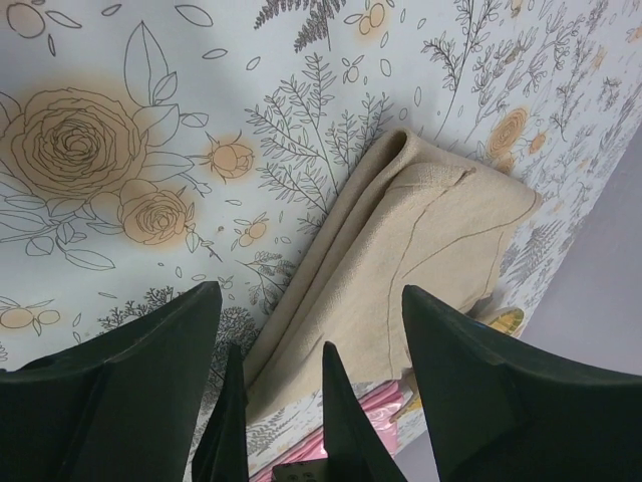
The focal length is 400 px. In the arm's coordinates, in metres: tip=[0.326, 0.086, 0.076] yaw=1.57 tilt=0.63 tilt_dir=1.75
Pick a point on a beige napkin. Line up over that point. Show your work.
Beige napkin: pixel (382, 230)
Going straight down, the gripper lands at: (237, 211)
Offset right in the picture ≈ 0.065 m
Offset up in the picture ≈ -0.023 m
Picture right, in the arm's axes = (cos(yaw), sin(yaw)) = (cos(1.57), sin(1.57)) = (0.001, 1.000)
Picture up, in the arm's axes = (-sin(yaw), cos(yaw)) = (-1.000, 0.001)
Move = offset right × picture right + offset up × picture up = 0.065 × (0.001, 1.000) + (-0.023) × (-1.000, 0.001) = (0.023, 0.065) m
New position = tip + move = (0.326, 0.086) + (0.023, 0.065) = (0.349, 0.151) m
Distance to move = √(0.023² + 0.065²) = 0.069 m
Already lined up (within 0.02 m)? 0.069 ≥ 0.02, so no
